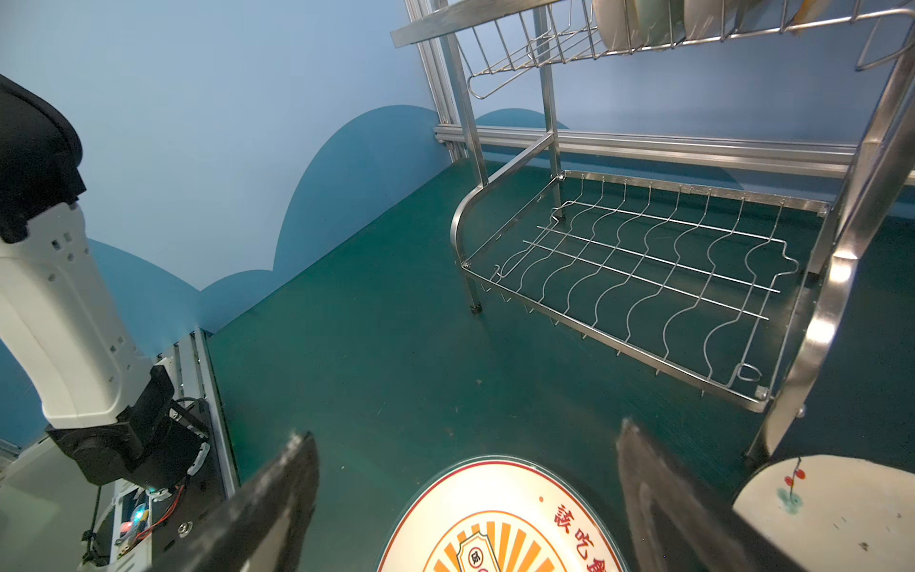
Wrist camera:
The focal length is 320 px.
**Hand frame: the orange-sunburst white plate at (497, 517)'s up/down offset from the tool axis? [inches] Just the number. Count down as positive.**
8.8

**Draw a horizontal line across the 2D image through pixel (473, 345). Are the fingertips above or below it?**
below

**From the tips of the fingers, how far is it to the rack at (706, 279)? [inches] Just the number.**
16.8

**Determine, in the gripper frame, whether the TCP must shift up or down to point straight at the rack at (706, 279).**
down

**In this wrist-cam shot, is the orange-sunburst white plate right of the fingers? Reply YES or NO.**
YES

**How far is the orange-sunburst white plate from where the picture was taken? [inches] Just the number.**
11.1

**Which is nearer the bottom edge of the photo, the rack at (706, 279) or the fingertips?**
the fingertips

